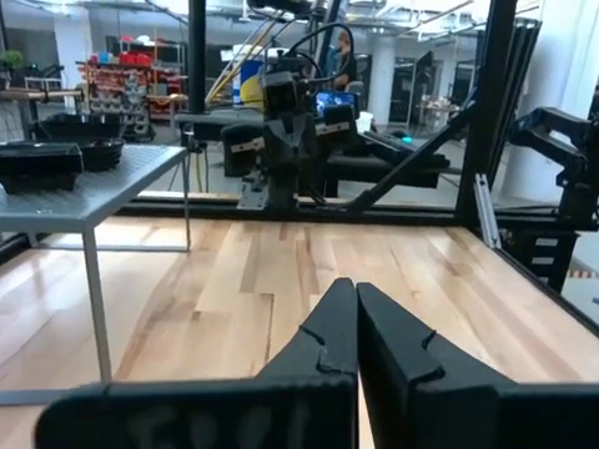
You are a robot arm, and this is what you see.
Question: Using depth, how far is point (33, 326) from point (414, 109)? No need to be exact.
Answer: approximately 3.3 meters

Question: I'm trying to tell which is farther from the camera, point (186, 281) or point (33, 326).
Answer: point (186, 281)

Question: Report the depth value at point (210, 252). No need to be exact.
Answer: approximately 0.5 meters

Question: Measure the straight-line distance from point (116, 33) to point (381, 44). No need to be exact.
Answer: approximately 2.1 meters

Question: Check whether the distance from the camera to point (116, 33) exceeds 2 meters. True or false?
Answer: true

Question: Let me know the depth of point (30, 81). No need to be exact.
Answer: approximately 3.5 meters

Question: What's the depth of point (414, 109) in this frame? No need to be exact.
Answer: approximately 3.2 meters

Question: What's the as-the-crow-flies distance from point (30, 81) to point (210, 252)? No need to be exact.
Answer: approximately 3.9 meters

